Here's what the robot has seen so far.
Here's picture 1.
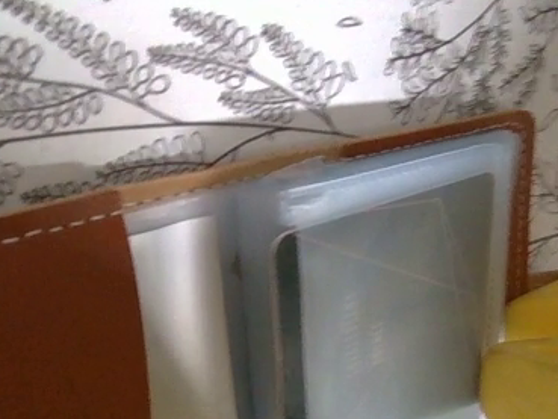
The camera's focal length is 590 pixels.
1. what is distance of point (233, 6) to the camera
Depth: 0.091 m.
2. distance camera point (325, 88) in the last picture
0.105 m, roughly.
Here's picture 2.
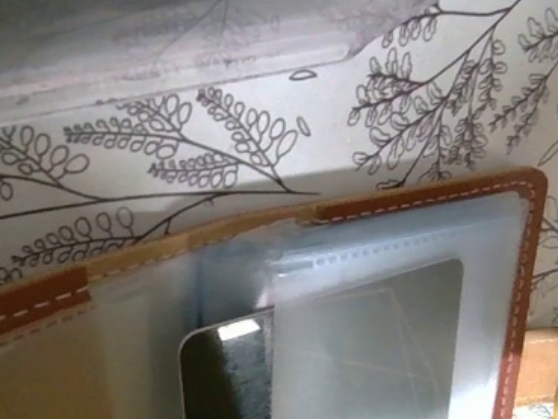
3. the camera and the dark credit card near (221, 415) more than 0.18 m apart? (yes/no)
No.
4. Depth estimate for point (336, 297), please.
Somewhere near 0.103 m.
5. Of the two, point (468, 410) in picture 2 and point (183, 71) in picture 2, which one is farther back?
Point (468, 410) in picture 2 sits farther back.
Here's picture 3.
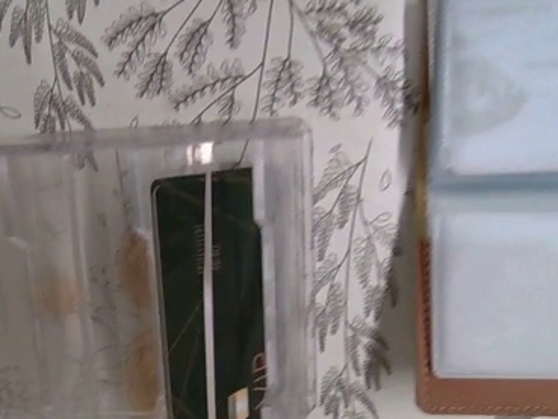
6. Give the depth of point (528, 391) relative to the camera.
It's 0.198 m away.
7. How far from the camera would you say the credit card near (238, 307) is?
The depth is 0.171 m.
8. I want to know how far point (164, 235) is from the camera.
The depth is 0.158 m.
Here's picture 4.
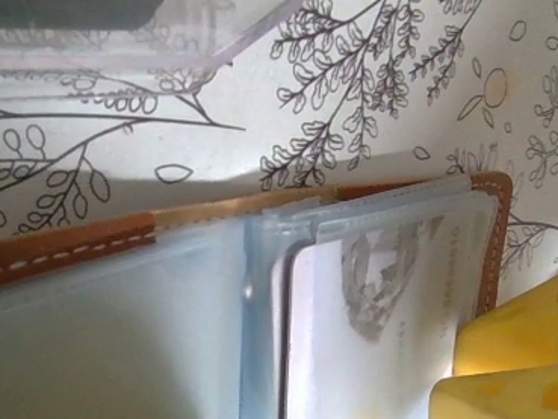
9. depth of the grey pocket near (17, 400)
It's about 0.070 m away.
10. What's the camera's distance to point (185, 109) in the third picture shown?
About 0.200 m.
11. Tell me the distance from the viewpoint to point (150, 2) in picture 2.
The depth is 0.078 m.
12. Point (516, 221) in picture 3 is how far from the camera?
Estimated at 0.198 m.
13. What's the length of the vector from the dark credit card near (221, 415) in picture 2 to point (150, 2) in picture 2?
Just about 0.063 m.
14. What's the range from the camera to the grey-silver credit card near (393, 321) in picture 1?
The grey-silver credit card near (393, 321) in picture 1 sits about 0.104 m away.
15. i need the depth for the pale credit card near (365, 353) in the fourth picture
Close to 0.113 m.
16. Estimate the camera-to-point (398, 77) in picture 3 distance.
Close to 0.203 m.
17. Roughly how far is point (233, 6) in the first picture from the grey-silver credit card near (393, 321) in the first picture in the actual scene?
Close to 0.058 m.
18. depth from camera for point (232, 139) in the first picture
Estimated at 0.094 m.
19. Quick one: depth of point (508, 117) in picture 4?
It's 0.150 m away.
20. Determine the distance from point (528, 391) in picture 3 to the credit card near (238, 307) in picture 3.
roughly 0.102 m
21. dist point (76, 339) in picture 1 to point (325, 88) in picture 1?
My estimate is 0.060 m.
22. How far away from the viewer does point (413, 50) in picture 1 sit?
Depth: 0.117 m.
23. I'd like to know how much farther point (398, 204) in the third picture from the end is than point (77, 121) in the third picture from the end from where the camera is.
Point (398, 204) in the third picture from the end is farther by 0.029 m.
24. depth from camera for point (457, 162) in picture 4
Looks like 0.141 m.
